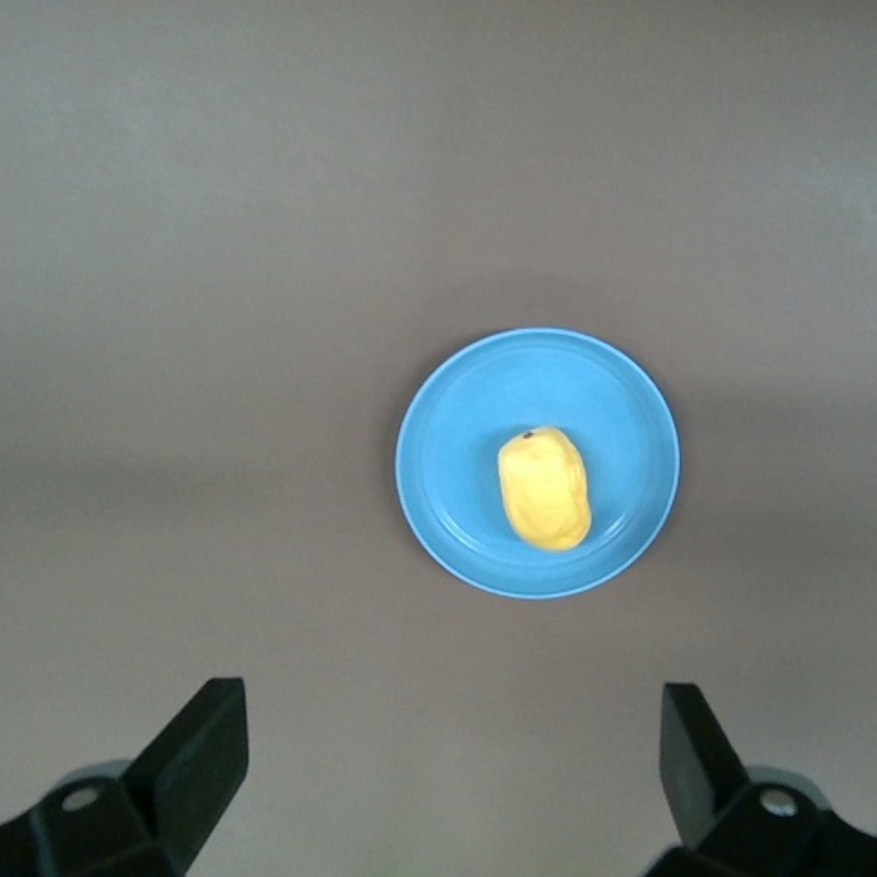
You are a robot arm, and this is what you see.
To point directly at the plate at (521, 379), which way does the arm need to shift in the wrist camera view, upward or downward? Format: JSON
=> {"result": "up"}
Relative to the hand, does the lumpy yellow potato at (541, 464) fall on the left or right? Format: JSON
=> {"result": "right"}
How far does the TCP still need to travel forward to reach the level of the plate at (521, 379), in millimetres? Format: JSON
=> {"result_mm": 336}
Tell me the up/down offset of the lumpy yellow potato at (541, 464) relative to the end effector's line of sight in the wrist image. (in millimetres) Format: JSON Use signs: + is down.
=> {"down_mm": -9}
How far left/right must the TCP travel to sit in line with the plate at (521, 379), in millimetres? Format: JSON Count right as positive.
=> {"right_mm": 24}
